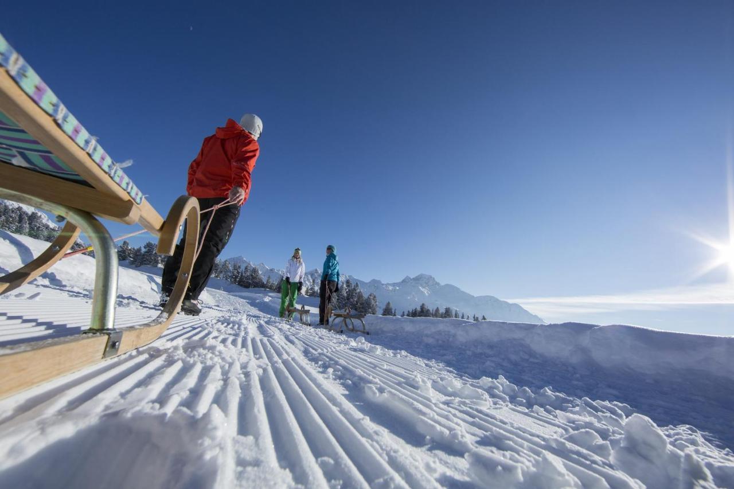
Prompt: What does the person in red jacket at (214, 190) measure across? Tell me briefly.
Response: 0.45 m or so.

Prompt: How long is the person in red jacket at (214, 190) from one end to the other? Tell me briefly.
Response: Roughly 1.69 m at its longest.

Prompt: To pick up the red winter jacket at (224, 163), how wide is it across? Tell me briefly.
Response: roughly 0.53 m

